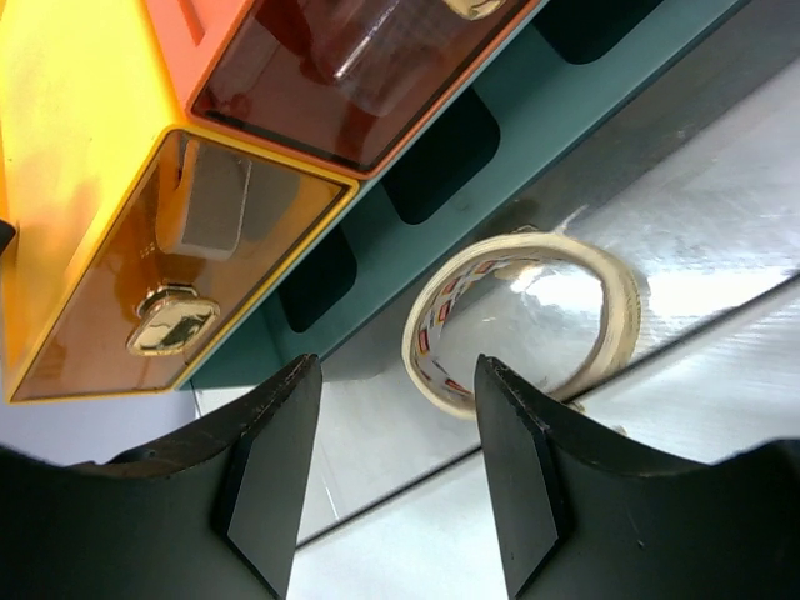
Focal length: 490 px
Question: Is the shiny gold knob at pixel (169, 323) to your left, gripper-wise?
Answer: yep

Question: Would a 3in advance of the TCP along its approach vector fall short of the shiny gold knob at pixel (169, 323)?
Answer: nope

